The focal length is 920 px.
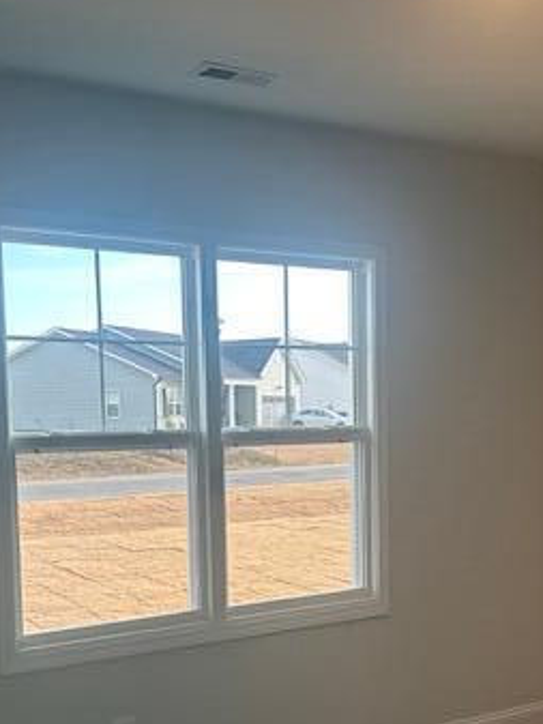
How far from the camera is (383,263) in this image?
3806 mm

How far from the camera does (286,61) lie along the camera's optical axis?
2992 mm

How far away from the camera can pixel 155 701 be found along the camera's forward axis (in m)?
3.17

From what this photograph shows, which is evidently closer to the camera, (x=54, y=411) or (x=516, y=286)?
(x=54, y=411)

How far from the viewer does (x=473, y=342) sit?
4.02m

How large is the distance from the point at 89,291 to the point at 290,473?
1044mm

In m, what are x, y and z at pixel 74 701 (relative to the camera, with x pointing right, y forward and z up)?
(-0.68, 3.03, -1.16)

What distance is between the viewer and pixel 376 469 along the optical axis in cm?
373

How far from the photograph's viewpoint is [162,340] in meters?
3.35

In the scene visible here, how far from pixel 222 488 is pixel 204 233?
0.93 metres

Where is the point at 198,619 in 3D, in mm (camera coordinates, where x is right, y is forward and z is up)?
(-270, 3300, -950)

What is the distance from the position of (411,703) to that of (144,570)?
1.35 meters

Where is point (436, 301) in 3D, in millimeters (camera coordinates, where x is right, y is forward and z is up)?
(701, 3935, 246)

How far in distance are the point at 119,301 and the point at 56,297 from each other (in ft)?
0.72

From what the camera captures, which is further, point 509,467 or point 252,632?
point 509,467

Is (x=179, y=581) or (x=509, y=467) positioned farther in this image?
(x=509, y=467)

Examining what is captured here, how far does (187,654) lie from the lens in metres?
3.25

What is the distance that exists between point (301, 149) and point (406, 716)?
2347mm

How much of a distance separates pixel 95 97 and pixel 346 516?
183 centimetres

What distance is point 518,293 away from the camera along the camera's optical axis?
417 centimetres

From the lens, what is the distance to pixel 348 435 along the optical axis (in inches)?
147
